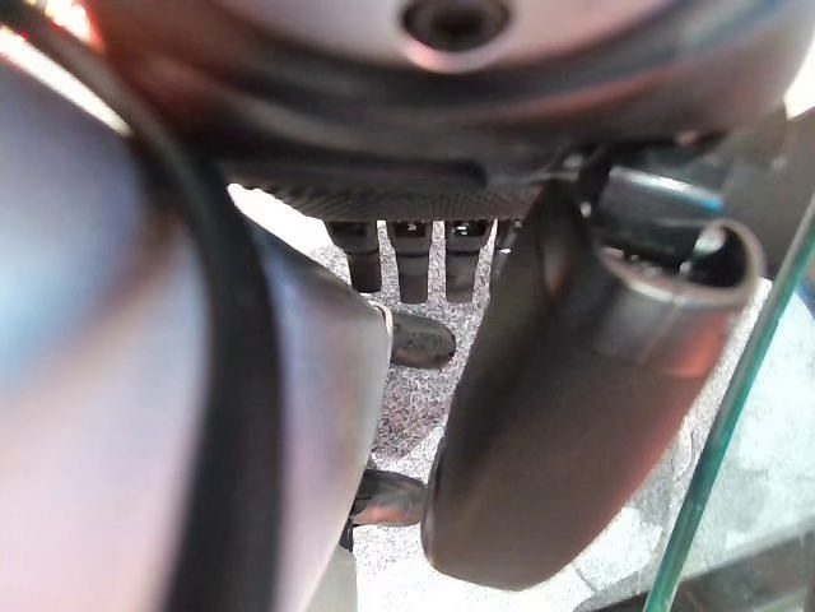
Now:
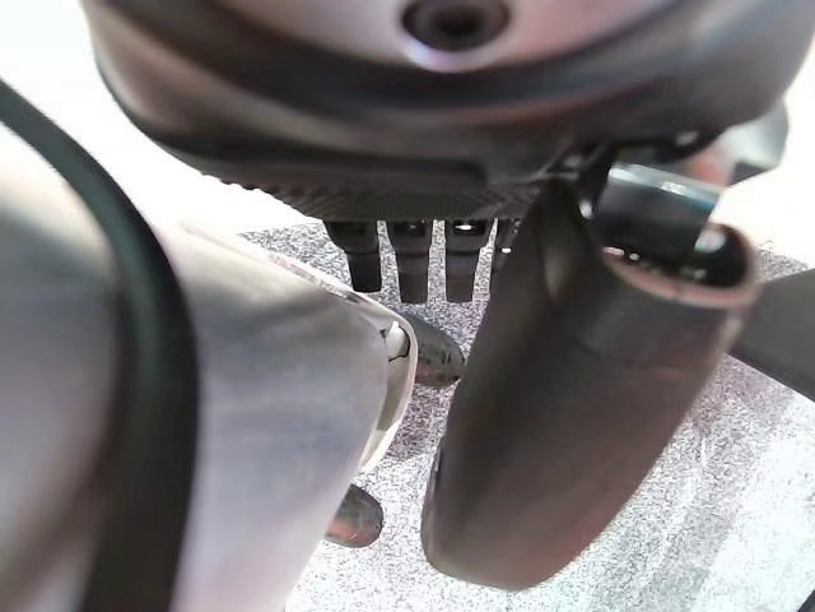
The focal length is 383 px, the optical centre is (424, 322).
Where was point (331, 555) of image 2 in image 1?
[393, 538]
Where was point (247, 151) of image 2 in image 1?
on the gripper
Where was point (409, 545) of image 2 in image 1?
hidden
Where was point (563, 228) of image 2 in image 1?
on the gripper
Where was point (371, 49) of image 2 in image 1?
on the gripper
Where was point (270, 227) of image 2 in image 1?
hidden
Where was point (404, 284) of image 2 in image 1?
on the gripper
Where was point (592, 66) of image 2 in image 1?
on the gripper
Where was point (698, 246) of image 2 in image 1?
on the gripper
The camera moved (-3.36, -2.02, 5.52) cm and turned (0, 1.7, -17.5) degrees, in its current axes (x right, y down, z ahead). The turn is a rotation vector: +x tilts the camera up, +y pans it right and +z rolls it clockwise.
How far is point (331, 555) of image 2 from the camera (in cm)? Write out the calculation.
Same point in image 1: (393, 538)
Lens distortion: small
With the camera's turn undone = (393, 538) rotated by (0, -1.7, 17.5) degrees = (318, 518)
Disparity in y = 518 - 555 = -37 px
Pixels from centre = 518 - 322 = 196 px
Depth = (focal length × move down - pixels from centre × move ahead) / disparity = (383 × (-2.02) - 196 × 5.52) / (-37) = (-773.66 - 1081.92) / (-37) = -1855.58 / (-37) = 50.2 cm
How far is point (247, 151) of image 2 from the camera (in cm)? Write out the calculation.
Same point in image 1: it moves with the camera, so can't triangulate
Depth ≈ 5.8 cm
